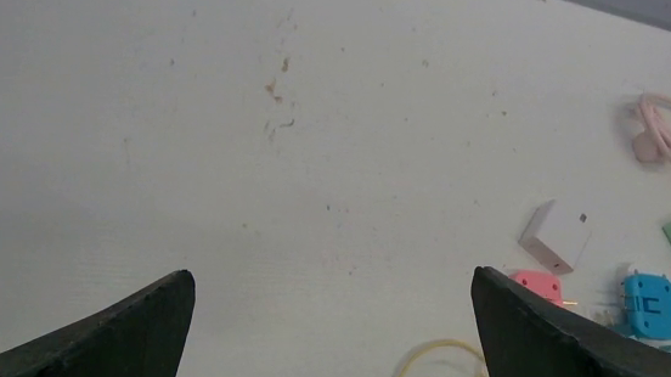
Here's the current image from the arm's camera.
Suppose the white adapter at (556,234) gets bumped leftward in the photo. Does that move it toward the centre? yes
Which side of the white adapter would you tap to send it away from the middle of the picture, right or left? left
